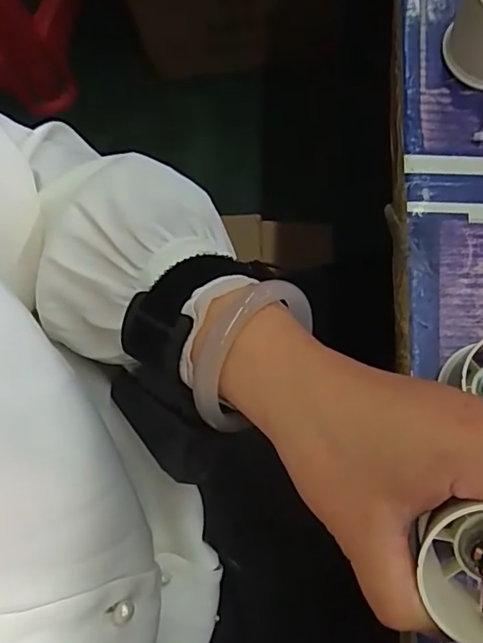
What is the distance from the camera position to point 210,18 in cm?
109.9

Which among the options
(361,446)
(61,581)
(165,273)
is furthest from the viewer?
(165,273)

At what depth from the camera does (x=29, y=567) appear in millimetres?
194

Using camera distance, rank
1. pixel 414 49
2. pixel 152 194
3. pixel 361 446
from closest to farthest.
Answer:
pixel 361 446 < pixel 152 194 < pixel 414 49

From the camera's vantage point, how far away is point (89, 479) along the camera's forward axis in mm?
211

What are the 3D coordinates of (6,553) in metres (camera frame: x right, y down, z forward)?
(-0.080, 0.082, 0.191)

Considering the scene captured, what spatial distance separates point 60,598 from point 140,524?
0.050 m

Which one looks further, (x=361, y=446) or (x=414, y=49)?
(x=414, y=49)

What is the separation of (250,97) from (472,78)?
94.7cm

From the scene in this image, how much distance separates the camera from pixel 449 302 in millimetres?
300

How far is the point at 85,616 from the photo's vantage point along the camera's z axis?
205 millimetres

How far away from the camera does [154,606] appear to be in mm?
238

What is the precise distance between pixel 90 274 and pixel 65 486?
0.095 meters

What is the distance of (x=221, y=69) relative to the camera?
3.941 ft

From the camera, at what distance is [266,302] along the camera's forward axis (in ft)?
0.729

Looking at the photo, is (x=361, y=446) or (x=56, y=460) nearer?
(x=361, y=446)

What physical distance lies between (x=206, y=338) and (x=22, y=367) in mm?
66

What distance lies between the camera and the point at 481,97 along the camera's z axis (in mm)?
336

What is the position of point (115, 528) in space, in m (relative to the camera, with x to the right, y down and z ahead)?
(-0.052, 0.087, 0.224)

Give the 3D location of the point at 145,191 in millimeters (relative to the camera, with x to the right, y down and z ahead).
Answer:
(-44, -61, 277)

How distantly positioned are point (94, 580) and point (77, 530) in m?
0.024

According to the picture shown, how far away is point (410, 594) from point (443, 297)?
0.603 feet
